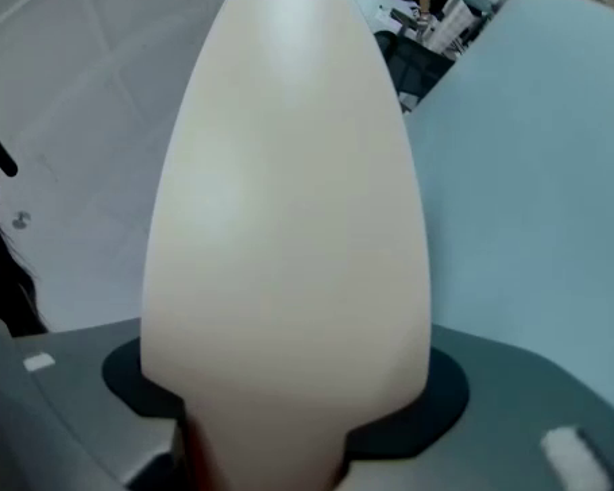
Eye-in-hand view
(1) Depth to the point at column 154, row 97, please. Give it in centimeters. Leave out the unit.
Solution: 200.0
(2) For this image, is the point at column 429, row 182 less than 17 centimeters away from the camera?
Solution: No.
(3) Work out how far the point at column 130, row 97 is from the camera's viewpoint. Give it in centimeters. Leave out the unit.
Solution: 164.2
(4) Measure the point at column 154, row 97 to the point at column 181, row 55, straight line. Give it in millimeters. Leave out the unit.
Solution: 771
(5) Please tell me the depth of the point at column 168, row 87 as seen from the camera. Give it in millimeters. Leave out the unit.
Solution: 2071
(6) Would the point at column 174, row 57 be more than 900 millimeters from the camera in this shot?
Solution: Yes.
